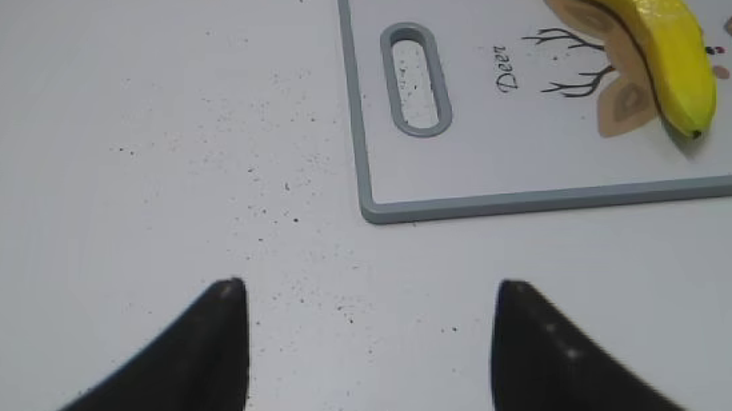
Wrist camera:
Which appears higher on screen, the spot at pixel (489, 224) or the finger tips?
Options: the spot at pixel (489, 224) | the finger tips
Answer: the spot at pixel (489, 224)
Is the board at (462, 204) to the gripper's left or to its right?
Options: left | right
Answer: right
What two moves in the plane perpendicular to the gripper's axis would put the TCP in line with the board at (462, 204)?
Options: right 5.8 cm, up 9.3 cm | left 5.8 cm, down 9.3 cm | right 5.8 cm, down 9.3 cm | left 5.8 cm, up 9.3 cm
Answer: right 5.8 cm, down 9.3 cm
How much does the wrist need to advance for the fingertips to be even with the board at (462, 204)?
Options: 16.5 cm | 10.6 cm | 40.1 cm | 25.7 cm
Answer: 25.7 cm
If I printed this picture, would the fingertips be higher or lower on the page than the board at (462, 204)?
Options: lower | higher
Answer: lower
